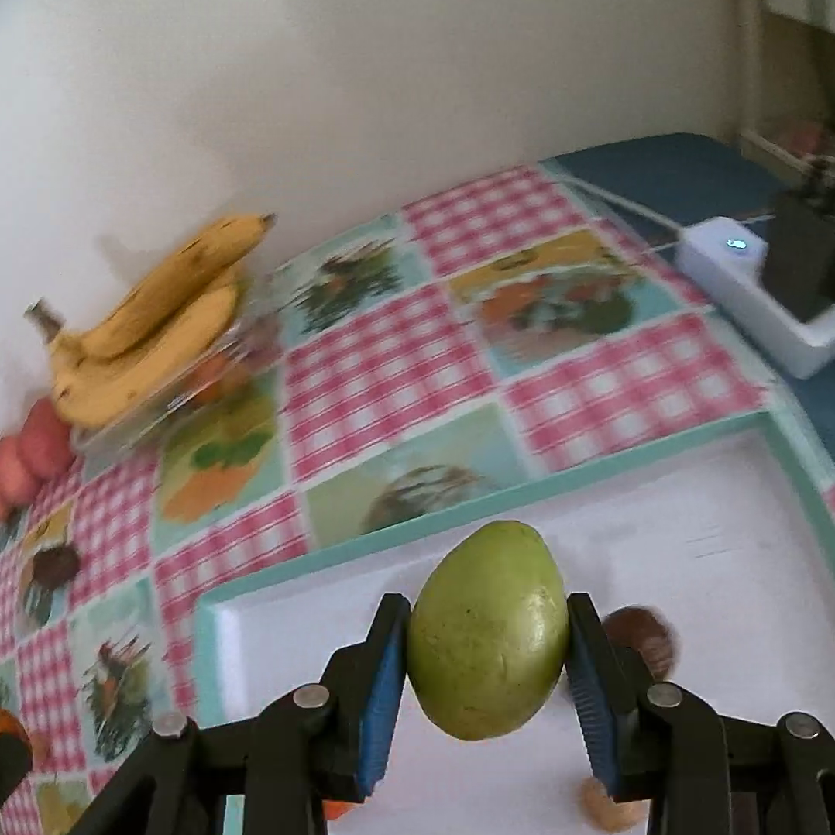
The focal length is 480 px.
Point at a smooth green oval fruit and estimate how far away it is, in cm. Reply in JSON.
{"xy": [489, 622], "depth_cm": 9.8}
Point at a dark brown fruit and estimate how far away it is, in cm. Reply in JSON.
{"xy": [640, 629], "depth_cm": 16.1}
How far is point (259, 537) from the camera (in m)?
0.245
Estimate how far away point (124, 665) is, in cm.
23.5
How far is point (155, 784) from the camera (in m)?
0.052
